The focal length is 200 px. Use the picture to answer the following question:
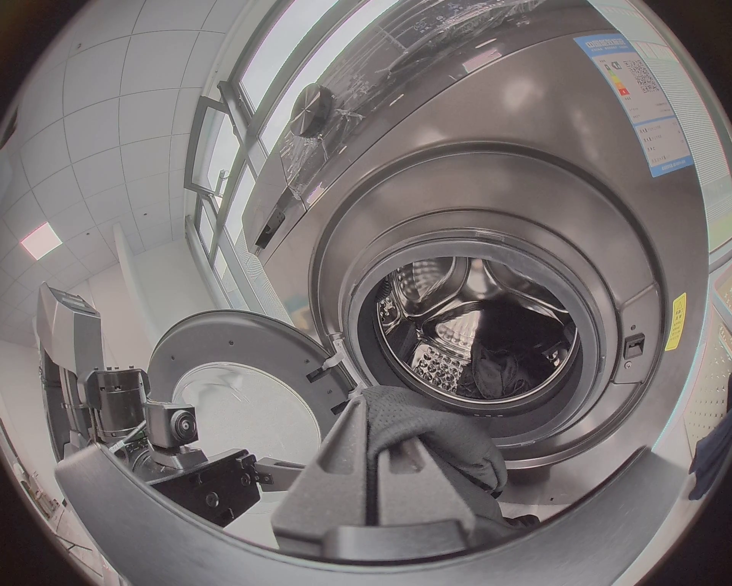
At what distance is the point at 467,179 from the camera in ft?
0.426

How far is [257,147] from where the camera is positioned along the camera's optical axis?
124.6 cm

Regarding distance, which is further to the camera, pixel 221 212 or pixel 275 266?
pixel 221 212

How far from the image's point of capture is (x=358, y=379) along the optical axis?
1.147 ft

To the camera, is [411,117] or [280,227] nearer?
[411,117]

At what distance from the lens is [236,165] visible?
148.7 centimetres

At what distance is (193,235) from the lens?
271.2cm

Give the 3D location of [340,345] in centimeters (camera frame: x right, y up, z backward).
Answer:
(-4.4, -9.3, -33.5)

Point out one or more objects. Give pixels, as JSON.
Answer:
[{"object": "garment", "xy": [443, 435]}]

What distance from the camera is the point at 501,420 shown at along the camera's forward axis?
24.6 cm

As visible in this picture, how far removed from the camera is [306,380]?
0.994ft

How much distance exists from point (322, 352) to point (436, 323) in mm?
356

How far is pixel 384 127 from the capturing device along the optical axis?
0.134m

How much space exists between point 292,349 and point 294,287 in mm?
102

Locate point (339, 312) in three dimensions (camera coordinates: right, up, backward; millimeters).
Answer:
(-40, -30, -295)

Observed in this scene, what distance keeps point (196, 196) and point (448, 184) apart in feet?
12.590

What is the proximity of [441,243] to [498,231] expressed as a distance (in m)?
0.048

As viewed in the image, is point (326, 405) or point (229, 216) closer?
point (326, 405)
